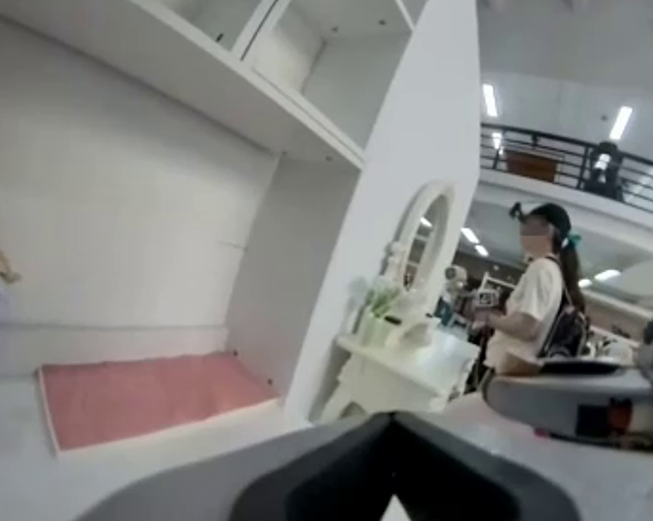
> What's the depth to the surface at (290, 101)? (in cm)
Maybe 36.1 cm.
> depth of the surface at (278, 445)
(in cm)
The camera is 8.1 cm from the surface at (278, 445).
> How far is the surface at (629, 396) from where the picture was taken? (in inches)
Somewhere near 3.4 in.
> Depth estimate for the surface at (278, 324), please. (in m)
That's 0.590 m.
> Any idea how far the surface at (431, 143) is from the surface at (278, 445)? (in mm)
Looks like 1395 mm.
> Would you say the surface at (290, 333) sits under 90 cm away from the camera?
Yes
